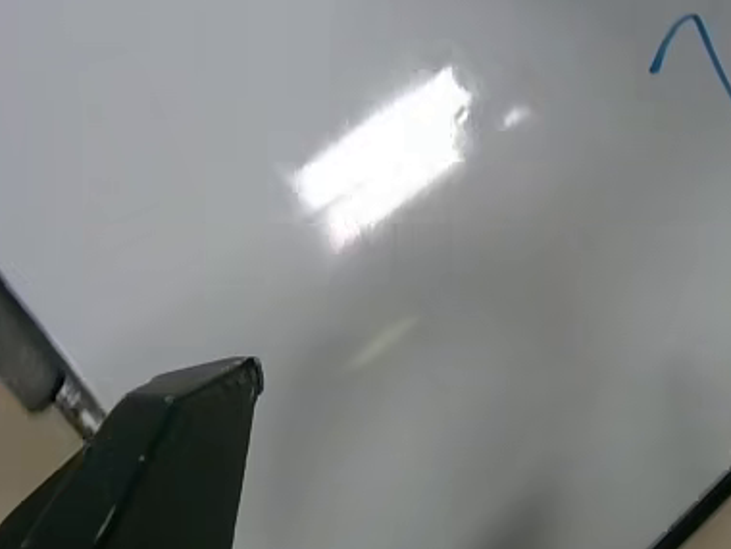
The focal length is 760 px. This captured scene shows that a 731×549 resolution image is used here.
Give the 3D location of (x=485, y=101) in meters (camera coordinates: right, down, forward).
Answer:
(0.026, -0.037, 0.162)

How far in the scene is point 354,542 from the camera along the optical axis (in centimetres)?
14.0

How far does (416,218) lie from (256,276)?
0.111 feet

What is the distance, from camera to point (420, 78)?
0.161 meters

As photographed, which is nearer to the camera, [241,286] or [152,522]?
[152,522]

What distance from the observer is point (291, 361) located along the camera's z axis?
0.144m

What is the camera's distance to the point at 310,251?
0.150 m

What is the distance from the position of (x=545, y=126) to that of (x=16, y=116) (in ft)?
0.337

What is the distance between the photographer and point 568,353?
0.508 feet

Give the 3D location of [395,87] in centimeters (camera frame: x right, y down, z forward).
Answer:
(0.6, -3.9, 16.0)

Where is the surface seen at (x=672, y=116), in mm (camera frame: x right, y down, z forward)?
(71, -37, 172)

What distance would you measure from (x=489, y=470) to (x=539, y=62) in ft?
0.292

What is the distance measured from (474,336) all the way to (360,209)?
0.112 feet

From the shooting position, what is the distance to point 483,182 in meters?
0.159

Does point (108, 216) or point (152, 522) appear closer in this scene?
point (152, 522)

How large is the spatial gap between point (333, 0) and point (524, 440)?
98 millimetres

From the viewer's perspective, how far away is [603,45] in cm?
17.1

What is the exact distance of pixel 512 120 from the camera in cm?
16.3

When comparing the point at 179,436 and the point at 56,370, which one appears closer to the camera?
the point at 179,436

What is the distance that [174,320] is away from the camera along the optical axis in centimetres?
14.3

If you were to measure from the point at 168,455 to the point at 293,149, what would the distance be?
91mm
